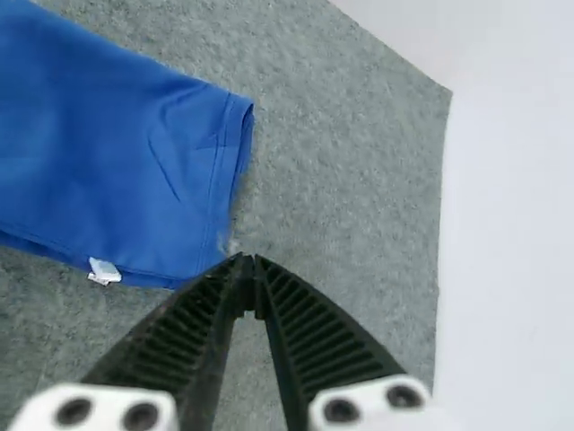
Q1. Depth estimate for the spot at (x=468, y=259), please.
A1. about 43.0 cm

Q2. Depth-wise, the spot at (x=24, y=324) or the spot at (x=253, y=90): which comes first?
A2. the spot at (x=24, y=324)

Q3. how far between the spot at (x=103, y=185) and the spot at (x=468, y=259)
A3. about 35.9 cm

